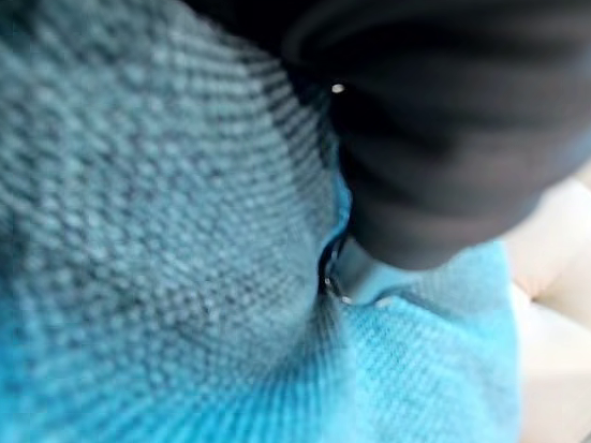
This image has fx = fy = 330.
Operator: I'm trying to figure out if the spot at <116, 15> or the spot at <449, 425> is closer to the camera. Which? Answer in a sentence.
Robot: The spot at <116, 15> is closest.
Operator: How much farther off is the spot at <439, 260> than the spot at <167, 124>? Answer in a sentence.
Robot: Depth difference is 2.8 cm.
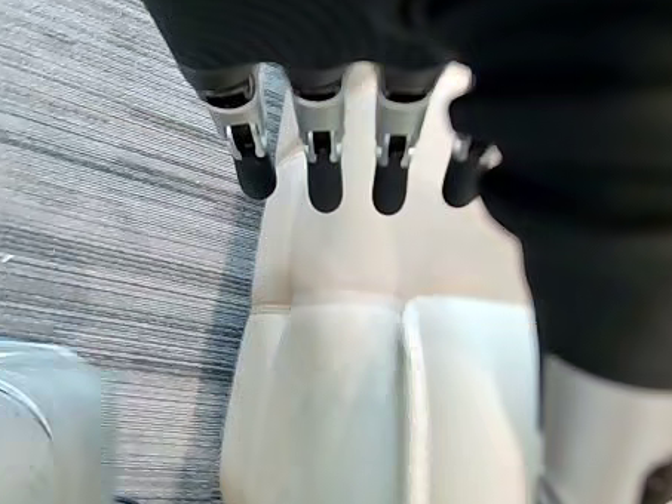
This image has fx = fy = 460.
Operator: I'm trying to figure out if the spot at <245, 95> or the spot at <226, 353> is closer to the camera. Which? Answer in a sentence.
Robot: The spot at <245, 95> is closest.
